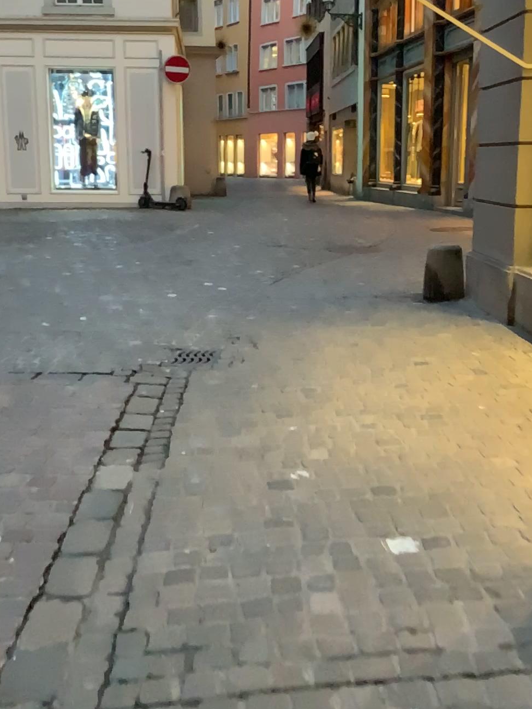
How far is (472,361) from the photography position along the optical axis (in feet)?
15.5

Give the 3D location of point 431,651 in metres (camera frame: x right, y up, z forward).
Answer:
(0.40, -0.71, 2.14)

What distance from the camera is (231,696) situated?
203cm

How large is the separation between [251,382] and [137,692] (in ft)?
8.23

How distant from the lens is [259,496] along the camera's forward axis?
3092mm

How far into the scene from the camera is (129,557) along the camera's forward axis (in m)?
2.69

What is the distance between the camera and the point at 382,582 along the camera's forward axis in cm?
247

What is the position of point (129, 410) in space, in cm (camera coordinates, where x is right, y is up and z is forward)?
(-63, -26, 407)

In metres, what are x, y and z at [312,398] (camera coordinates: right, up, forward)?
(0.23, -0.21, 4.18)

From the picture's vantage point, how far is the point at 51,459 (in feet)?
11.4

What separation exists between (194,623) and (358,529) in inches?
27.2

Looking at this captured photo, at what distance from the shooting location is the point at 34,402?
419 centimetres

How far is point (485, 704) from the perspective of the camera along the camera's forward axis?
76.6 inches

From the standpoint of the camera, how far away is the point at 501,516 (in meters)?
2.85
